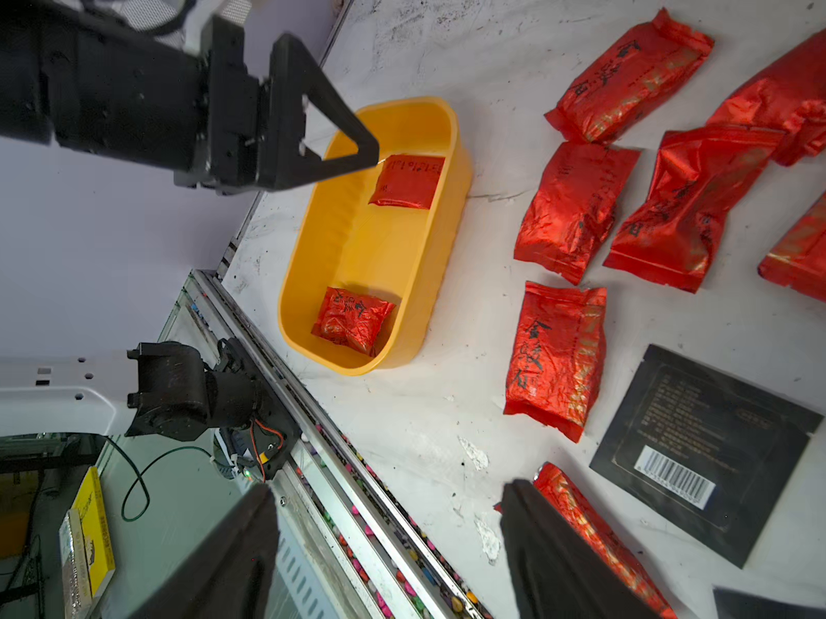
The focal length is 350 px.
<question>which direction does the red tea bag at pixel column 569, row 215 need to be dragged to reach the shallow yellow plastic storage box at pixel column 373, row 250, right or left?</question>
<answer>Left</answer>
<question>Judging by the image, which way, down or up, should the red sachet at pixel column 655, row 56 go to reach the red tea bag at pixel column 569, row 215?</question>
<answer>Down</answer>
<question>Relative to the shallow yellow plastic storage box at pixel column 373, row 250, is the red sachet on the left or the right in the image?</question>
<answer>Right</answer>
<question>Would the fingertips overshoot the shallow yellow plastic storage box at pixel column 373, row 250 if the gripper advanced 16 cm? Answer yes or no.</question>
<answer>No</answer>
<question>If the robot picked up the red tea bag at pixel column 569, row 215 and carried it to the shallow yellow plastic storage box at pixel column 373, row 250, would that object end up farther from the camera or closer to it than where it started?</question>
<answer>Farther</answer>
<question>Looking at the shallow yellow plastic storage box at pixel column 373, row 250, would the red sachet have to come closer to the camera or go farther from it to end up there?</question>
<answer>Farther</answer>
